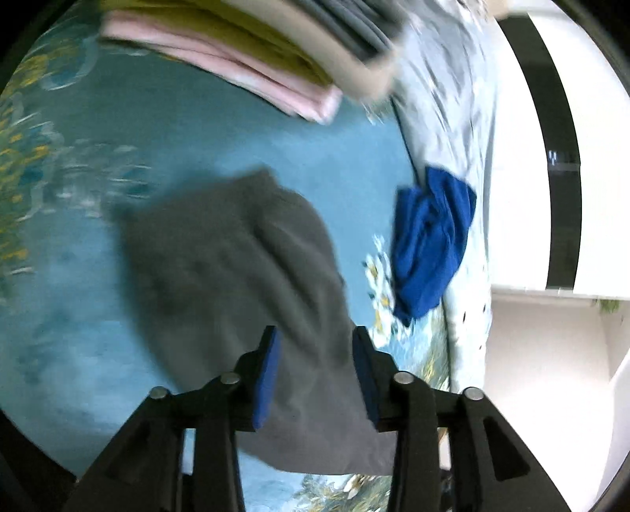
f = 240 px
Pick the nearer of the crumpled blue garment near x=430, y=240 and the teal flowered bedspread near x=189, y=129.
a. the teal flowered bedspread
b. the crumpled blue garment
a.
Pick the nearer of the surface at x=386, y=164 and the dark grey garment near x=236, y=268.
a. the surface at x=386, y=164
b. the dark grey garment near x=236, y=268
b.
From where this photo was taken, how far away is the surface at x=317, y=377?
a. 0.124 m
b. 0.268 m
b.
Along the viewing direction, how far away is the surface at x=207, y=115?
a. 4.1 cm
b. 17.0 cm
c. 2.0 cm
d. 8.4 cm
b.
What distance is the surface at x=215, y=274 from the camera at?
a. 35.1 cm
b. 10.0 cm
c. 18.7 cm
c.
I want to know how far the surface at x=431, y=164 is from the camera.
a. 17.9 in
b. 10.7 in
a.
